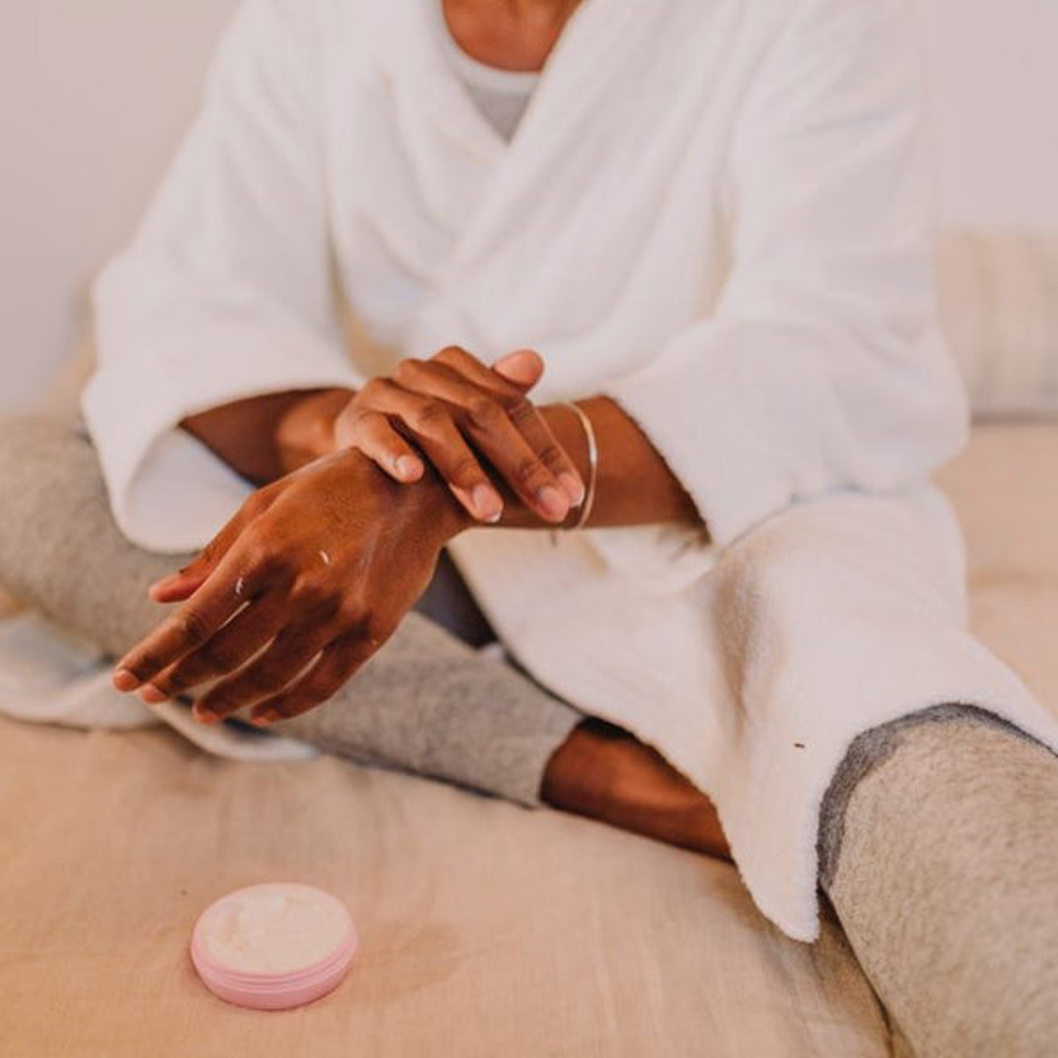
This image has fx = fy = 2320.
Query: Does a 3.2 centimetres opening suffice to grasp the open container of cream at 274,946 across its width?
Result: no
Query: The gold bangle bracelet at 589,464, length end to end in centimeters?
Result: 6.0 centimetres
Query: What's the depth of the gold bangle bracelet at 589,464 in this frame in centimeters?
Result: 118.9 centimetres
